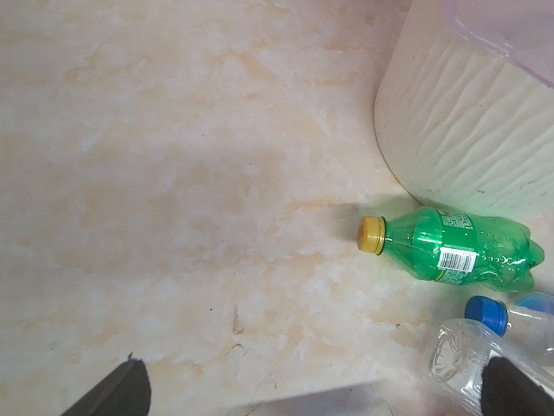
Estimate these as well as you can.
Operator: Where, right or left, would the yellow cap near column 371, row 224 be in a top-bottom flipped copy of the picture?
Robot: right
Operator: Seen from the camera, which direction should I sweep my arm to get from the yellow cap near column 371, row 224 over to the green bottle near column 456, row 248: left or right?
Robot: right
Operator: Because of the green bottle near column 456, row 248, which side of the frame is the risky lane, right or left?
Robot: right
